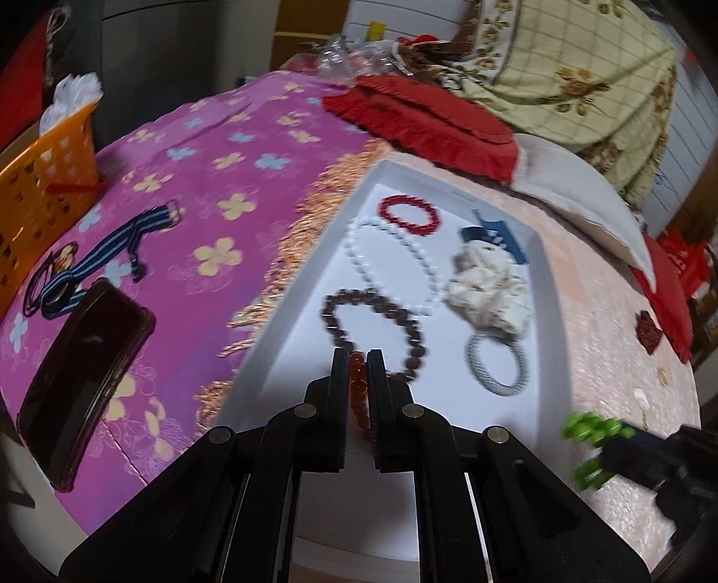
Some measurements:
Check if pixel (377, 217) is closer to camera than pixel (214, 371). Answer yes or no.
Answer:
No
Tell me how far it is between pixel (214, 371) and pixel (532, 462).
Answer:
~16.5 cm
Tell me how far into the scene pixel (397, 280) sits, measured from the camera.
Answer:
21.3 cm.
